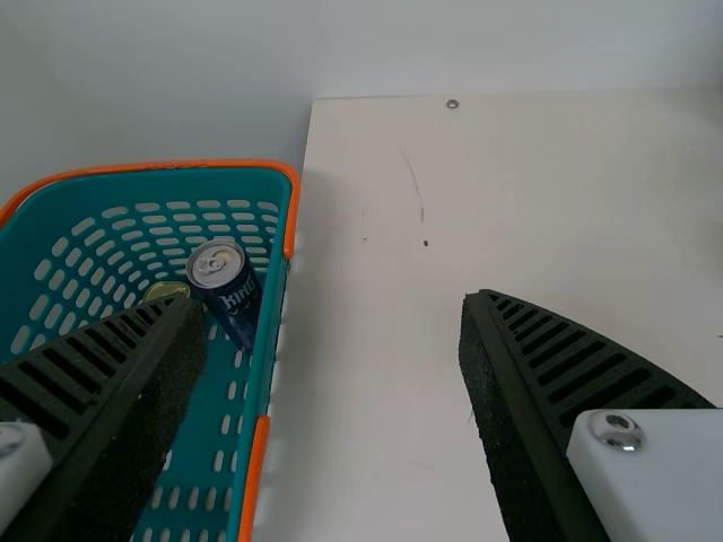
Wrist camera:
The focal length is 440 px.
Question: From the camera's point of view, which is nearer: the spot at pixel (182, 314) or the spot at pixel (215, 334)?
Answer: The spot at pixel (182, 314) is the nearer one.

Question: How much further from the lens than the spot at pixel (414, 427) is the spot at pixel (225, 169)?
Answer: It's 10.8 cm deeper.

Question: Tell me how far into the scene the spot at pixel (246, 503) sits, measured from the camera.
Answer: 24.6 cm from the camera.

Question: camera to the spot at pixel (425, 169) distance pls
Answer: Maybe 47.0 cm.

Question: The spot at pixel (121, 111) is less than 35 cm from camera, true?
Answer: No

